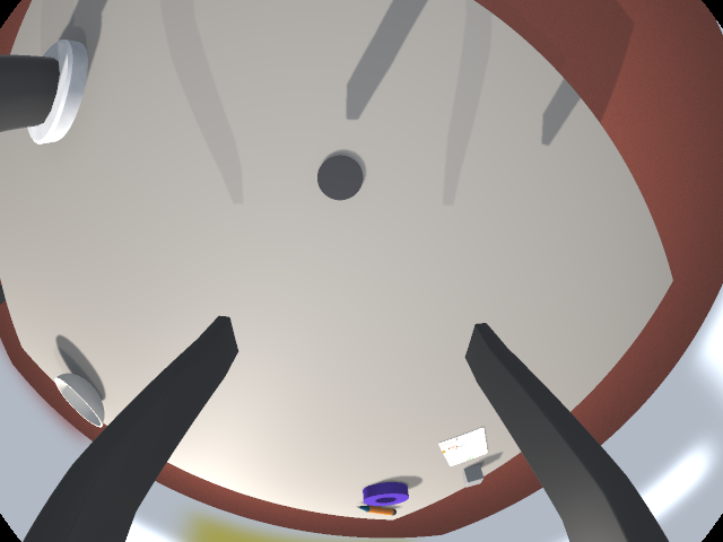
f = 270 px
Query: camera to the bowl at (86, 393) distance pls
Result: 19.8 cm
Query: Which sits closer to the camera, the coin at (340, 177) or the point at (419, 290), in this frame?
Result: the coin at (340, 177)
Query: Which is closer to the camera if you compare the marker at (377, 509) and the cube at (472, 475)?
Result: the cube
Query: Checking: how far is the point at (401, 286) from my camera right now?
Result: 16.7 cm
